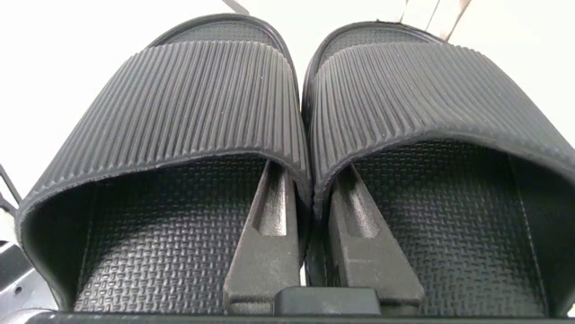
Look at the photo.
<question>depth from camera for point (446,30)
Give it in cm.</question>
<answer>38.0</answer>
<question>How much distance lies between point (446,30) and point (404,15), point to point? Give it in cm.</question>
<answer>5.8</answer>
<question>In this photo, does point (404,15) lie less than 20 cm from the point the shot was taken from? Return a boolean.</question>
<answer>false</answer>
